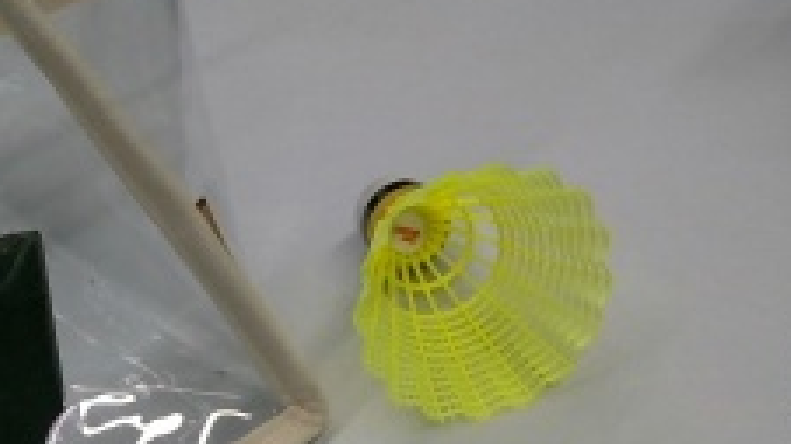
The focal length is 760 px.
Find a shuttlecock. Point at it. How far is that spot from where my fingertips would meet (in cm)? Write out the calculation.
Where the fingertips would meet: at (443, 299), depth ≈ 11.2 cm
Shuttlecock: at (484, 295), depth ≈ 21.1 cm
Forward = object depth - fingertip depth = 21.1 - 11.2 = 9.9 cm
Right of the fingertips ≈ 2.1 cm
Down from the fingertips ≈ 0.5 cm
Total distance = sqrt(forward^2 + right^2 + down^2) = sqrt(9.9^2 + 2.1^2 + 0.5^2) = 10.1 cm
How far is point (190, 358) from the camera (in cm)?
20.7
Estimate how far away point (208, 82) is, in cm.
34.8
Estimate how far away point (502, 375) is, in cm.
19.6
